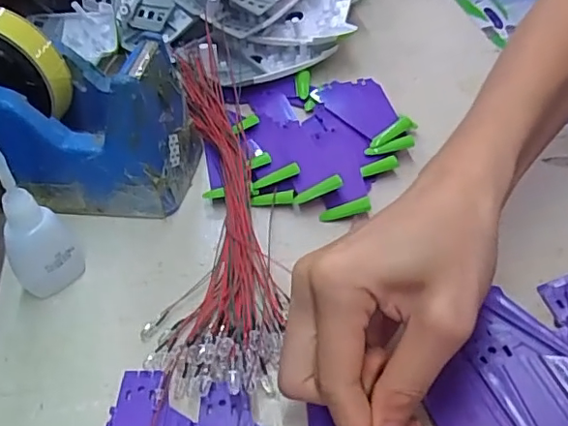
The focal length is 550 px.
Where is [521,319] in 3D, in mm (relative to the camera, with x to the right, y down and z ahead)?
(112, 50, 266)

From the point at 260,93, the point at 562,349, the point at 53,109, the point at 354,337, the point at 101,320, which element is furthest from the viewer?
the point at 260,93

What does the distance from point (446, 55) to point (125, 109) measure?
0.28m

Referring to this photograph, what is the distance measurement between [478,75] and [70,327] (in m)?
0.34

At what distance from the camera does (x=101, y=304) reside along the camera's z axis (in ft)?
0.98

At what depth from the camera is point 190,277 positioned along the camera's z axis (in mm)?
310

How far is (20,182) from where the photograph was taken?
0.33 metres

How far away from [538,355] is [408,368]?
75mm

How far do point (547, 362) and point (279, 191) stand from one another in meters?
0.17

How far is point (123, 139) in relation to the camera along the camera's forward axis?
0.30m

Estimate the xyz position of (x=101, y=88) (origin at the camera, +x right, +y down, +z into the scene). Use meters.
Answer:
(-0.119, -0.081, 0.351)

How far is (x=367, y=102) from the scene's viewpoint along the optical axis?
392 mm

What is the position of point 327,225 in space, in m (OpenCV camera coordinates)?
(0.026, 0.007, 0.335)

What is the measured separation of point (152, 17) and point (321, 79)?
15.4cm

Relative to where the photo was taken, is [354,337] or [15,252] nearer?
[354,337]

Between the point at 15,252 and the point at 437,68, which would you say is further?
the point at 437,68

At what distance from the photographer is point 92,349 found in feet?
0.92

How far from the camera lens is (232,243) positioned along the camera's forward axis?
0.30 m

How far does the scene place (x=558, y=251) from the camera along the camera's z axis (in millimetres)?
319

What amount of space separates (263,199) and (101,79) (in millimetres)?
132

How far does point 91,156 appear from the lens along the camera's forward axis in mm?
316

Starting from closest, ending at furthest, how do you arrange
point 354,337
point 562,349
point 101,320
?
point 354,337 → point 562,349 → point 101,320

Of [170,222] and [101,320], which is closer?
[101,320]
